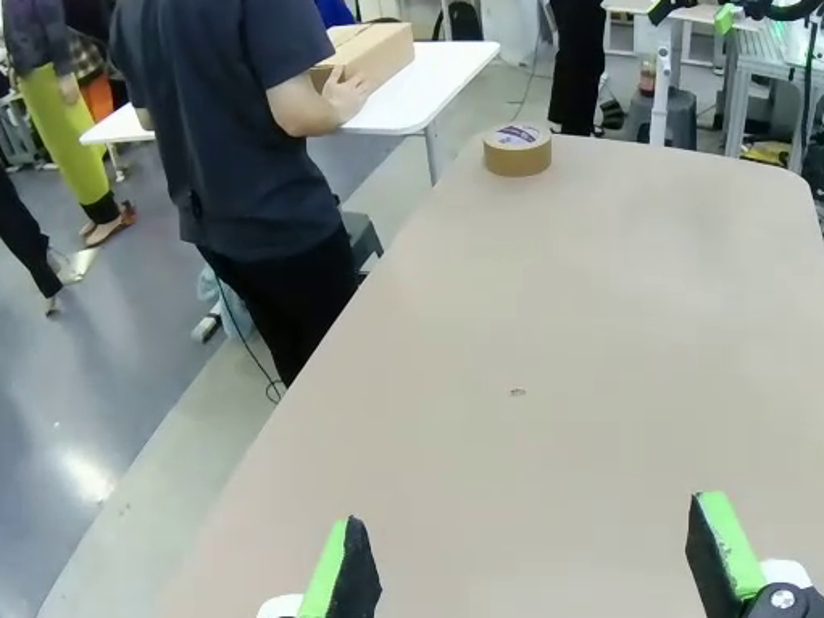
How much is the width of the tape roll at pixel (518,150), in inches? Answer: 4.2 inches
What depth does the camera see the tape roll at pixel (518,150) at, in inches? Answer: 33.9 inches
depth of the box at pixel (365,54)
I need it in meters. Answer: 1.198 meters
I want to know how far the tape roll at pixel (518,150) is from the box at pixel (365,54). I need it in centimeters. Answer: 59.6 centimeters
